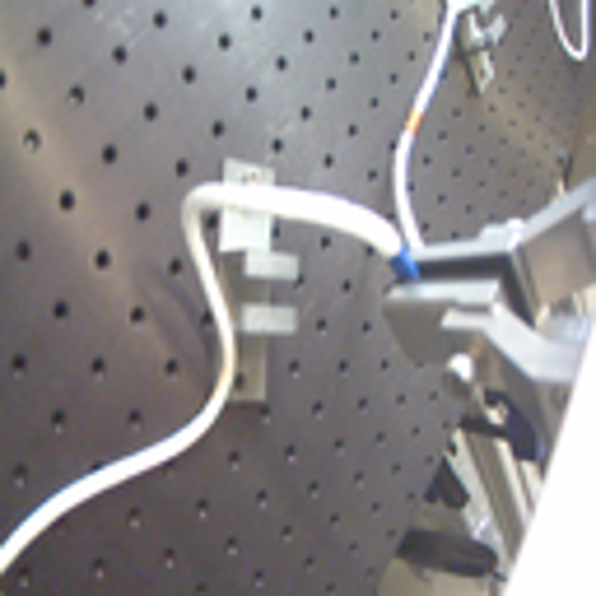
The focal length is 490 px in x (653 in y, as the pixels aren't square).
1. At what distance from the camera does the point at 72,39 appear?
0.184 m.
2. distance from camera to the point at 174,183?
0.217 m.
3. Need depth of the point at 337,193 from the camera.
0.275 m.
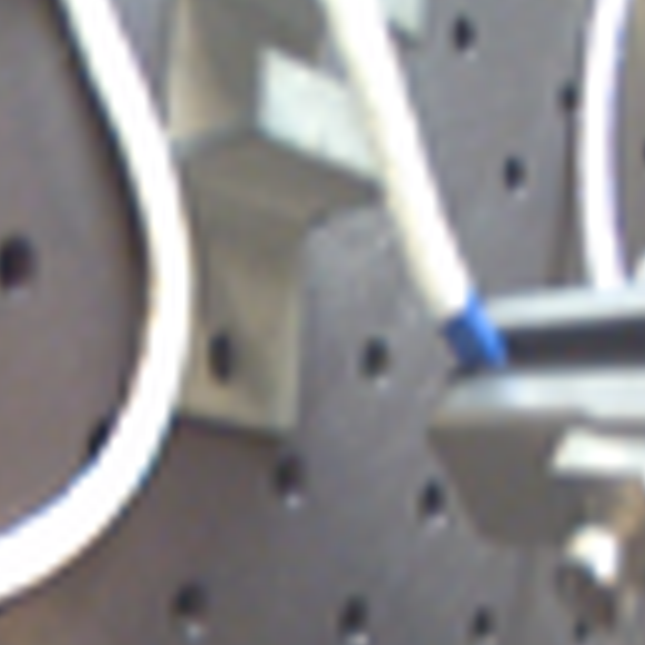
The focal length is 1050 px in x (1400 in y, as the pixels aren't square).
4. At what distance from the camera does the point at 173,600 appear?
0.159 m.
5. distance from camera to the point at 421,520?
0.193 m.
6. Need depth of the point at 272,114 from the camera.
0.137 m.
